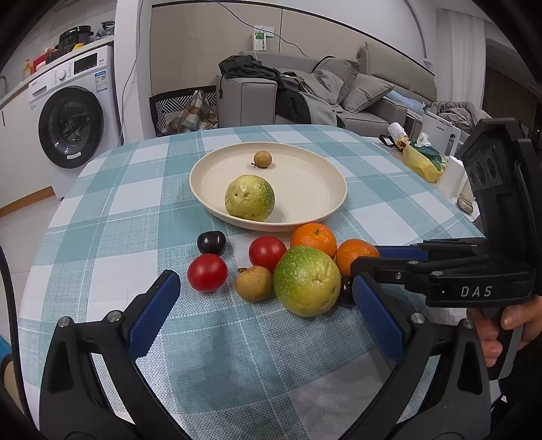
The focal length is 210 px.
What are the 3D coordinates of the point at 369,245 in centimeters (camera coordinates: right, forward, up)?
(8.8, 15.9, -2.8)

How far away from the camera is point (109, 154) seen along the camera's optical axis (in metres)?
0.356

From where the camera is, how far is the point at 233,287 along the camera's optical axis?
0.162m

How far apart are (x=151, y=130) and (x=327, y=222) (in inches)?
56.45

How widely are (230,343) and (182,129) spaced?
1.501 m

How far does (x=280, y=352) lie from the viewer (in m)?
0.122

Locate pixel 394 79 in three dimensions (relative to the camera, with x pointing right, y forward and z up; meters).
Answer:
(1.430, 1.614, 1.465)

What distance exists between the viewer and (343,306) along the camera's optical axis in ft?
0.494

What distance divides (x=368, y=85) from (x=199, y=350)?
65.92 inches

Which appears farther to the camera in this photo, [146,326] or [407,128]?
[407,128]

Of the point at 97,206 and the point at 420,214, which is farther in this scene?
the point at 420,214

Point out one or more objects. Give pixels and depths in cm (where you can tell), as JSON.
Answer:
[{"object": "blue checked cloth", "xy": [136, 203], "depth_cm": 23.5}, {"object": "dark plum", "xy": [211, 243], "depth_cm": 17.2}, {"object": "sofa", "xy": [366, 121], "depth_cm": 116.4}, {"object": "green guava", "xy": [249, 198], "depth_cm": 18.2}, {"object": "washing machine", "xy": [67, 111]}, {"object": "cream plate", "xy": [305, 189], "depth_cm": 27.4}]

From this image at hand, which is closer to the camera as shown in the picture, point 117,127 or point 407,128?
point 117,127

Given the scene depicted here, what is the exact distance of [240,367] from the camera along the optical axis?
11.1 cm

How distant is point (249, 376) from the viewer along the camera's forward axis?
0.106 m

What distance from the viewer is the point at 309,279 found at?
121 mm

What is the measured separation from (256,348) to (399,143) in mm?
846

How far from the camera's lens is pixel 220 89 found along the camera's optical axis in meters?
1.184
